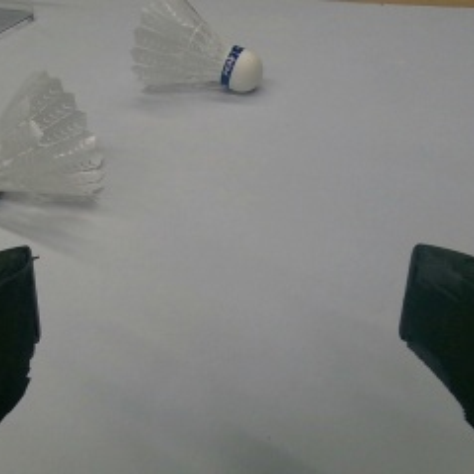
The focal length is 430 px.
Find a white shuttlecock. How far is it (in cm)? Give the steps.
Location: (182, 54)
Edges: (137, 41), (244, 48)
Span in the image = √((244 − 137)² + (48 − 41)²) = 107 px
Real span ≈ 6.8 cm
Depth = focal length × real span / span in the image = 430 × 6.8 / 107 = 27.3 cm
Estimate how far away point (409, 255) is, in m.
0.176
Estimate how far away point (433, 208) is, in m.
0.193
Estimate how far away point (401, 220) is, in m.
0.191
